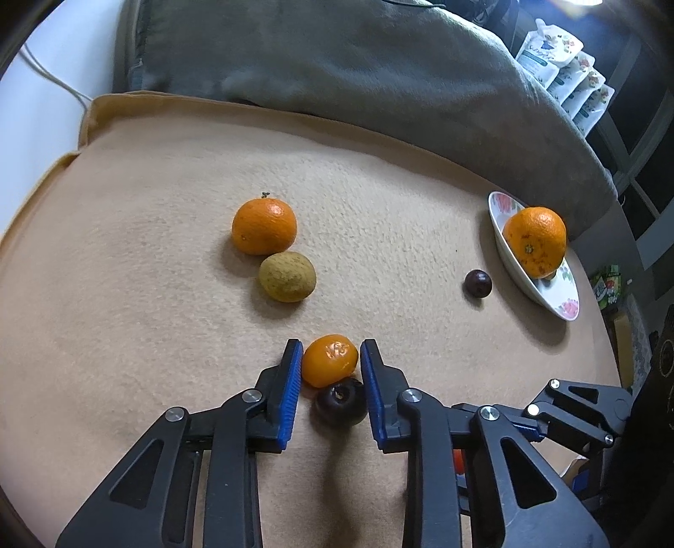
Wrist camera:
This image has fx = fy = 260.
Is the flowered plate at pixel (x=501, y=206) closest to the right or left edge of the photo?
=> right
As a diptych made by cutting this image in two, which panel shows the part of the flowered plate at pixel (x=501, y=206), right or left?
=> right
